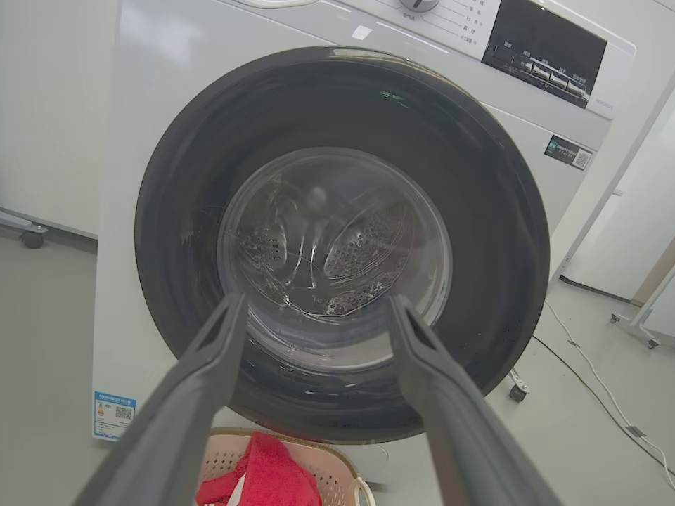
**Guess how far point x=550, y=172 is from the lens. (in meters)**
0.428 m

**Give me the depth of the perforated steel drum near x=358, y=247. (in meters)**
0.474 m

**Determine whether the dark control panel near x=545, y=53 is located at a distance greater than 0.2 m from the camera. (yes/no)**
Yes

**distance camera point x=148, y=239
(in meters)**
0.398 m

